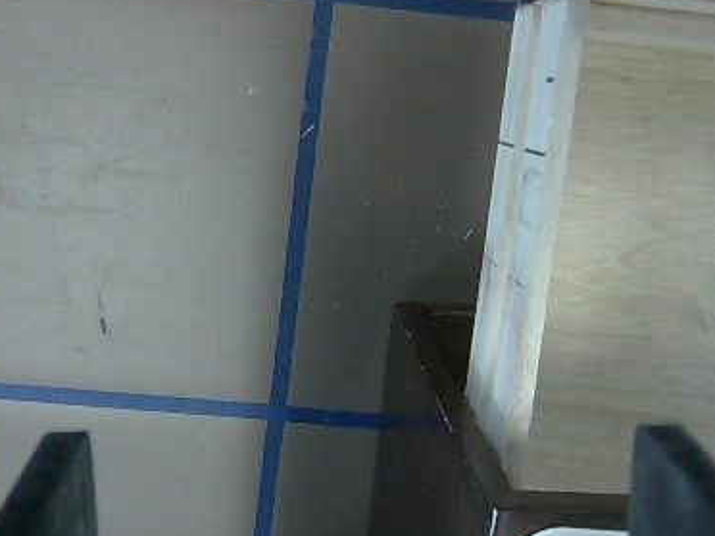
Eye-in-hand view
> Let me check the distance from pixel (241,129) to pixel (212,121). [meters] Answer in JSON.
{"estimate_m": 0.016}
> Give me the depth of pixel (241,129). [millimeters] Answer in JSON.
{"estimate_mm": 470}
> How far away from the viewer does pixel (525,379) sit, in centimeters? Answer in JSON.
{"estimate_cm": 33.4}
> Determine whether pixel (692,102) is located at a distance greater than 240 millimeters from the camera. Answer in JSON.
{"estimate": true}
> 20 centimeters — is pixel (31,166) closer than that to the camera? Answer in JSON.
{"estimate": false}
